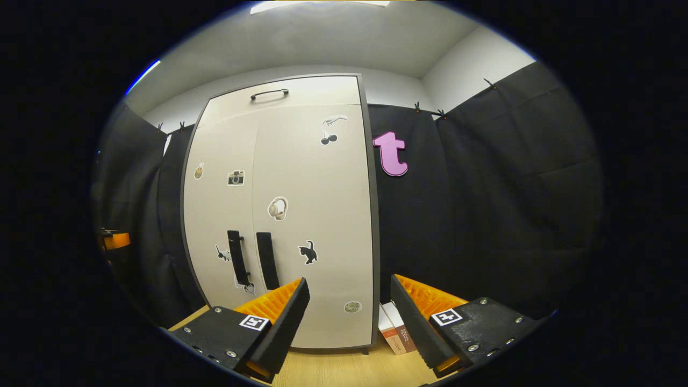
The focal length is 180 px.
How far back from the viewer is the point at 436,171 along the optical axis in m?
0.946

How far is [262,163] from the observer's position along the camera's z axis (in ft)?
1.269

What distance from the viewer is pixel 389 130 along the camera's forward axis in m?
0.990

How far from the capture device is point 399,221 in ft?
2.893

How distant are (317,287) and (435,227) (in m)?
0.788

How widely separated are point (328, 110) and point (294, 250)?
0.417 metres

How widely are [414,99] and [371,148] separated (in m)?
2.181

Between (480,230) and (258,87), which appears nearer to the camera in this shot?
(258,87)

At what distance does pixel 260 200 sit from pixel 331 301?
329 millimetres

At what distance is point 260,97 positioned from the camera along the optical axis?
0.431 m

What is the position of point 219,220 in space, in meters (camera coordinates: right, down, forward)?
(-0.336, 0.069, 0.366)

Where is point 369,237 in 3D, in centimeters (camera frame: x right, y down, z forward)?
(5.8, 10.4, 38.5)

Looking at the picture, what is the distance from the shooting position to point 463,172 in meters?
0.891

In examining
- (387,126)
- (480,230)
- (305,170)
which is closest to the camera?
(305,170)

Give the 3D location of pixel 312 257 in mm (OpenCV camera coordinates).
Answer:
(-72, 153, 361)

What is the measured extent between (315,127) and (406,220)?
2.350 feet

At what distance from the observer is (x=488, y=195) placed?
0.705m

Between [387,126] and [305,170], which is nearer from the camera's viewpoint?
[305,170]

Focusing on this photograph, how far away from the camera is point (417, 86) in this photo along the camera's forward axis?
1936mm

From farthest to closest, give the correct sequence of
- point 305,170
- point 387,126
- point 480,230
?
1. point 387,126
2. point 480,230
3. point 305,170

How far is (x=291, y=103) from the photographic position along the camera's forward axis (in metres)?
0.421

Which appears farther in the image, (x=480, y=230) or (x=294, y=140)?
(x=480, y=230)

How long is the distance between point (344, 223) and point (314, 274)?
151 mm
